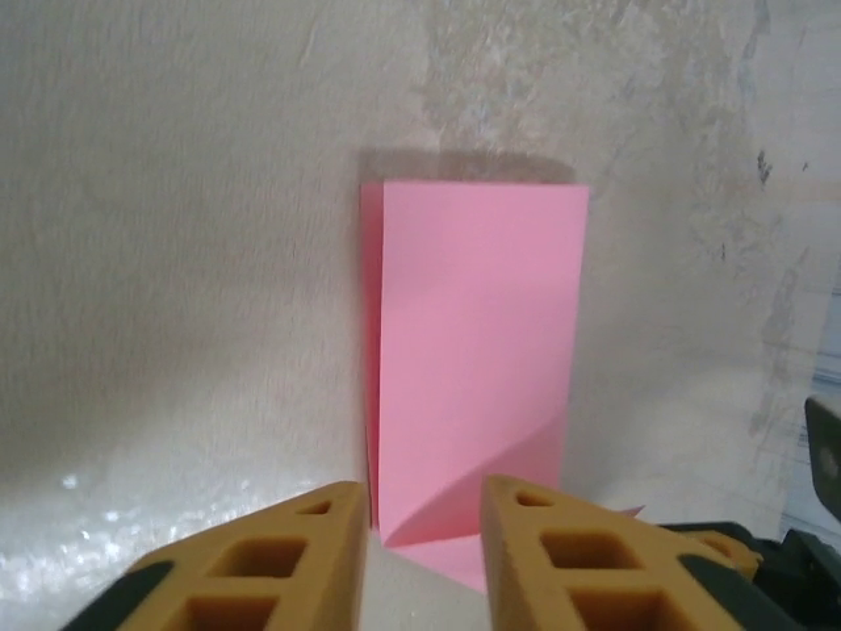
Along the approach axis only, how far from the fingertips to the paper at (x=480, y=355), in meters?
The paper at (x=480, y=355) is 0.070 m ahead.
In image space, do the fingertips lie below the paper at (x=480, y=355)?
Yes.
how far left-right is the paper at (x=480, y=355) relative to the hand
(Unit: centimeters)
1.9 cm right, roughly.
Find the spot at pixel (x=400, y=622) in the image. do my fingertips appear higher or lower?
The fingertips are higher in the image.
